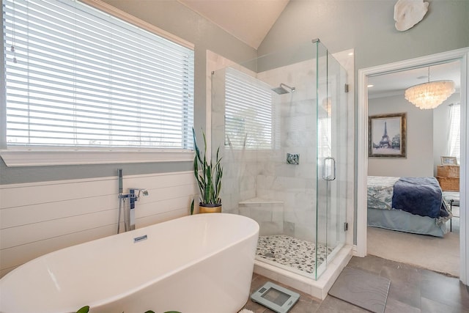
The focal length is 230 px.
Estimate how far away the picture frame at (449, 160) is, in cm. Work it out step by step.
Opposite edges: (441, 160), (457, 160)
Real size ≈ 38.9 cm
Apparent size = 457 - 441 = 16 px
Distance = focal length · real size / apparent size = 230 · 38.9 / 16 = 559.2 cm
